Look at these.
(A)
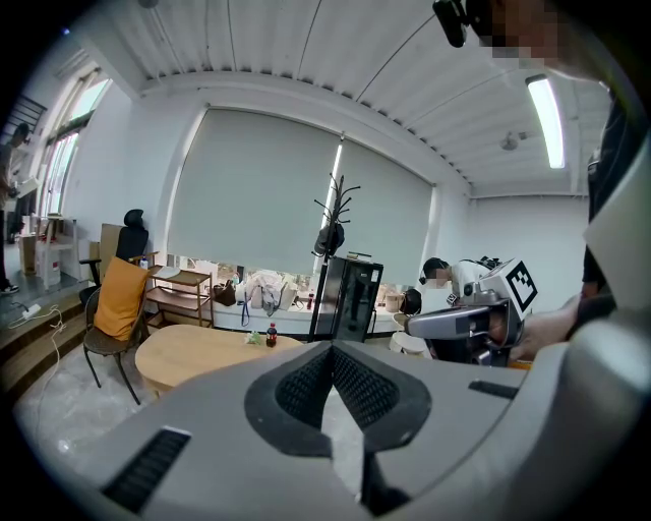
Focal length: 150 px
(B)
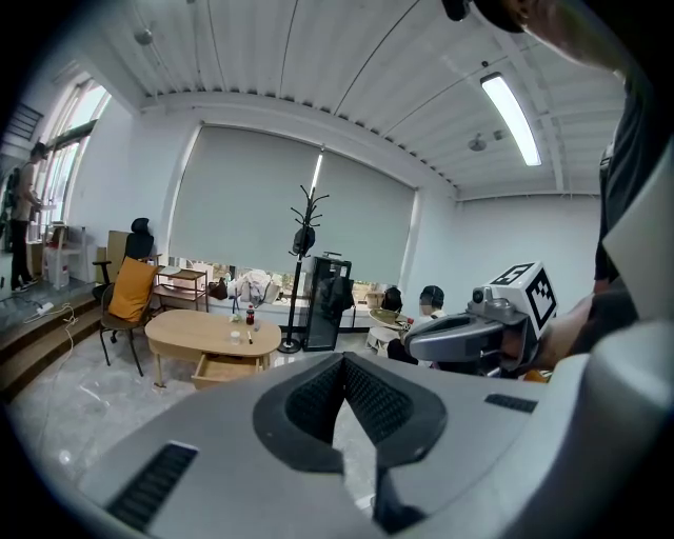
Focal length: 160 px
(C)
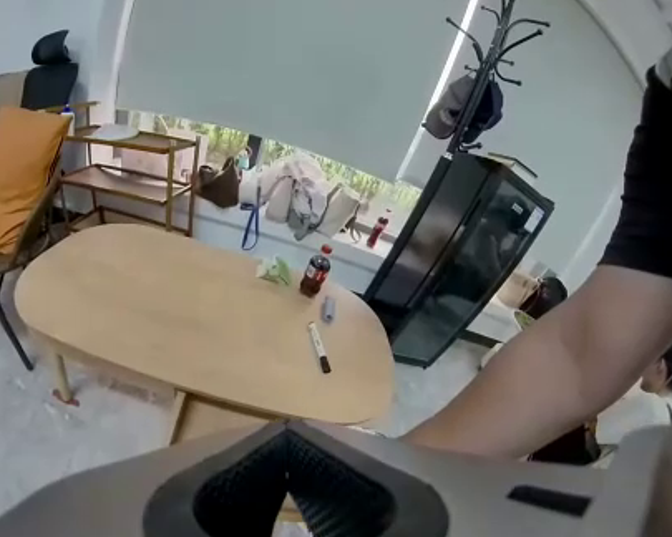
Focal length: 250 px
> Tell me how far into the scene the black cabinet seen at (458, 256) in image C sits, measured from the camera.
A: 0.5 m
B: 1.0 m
B
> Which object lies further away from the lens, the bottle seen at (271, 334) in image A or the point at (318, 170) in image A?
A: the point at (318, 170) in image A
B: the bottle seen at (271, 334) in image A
A
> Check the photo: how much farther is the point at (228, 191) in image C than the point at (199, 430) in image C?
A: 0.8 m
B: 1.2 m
A
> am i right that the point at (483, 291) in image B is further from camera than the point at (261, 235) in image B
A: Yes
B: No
B
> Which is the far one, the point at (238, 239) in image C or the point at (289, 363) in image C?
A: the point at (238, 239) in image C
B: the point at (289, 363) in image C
A
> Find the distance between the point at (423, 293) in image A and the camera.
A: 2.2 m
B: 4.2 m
A
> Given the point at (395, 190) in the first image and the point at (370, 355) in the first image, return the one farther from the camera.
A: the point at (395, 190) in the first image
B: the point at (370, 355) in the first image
A
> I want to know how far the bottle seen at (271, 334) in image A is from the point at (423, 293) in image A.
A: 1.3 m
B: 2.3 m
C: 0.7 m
B
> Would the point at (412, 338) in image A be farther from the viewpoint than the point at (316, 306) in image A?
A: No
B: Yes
B
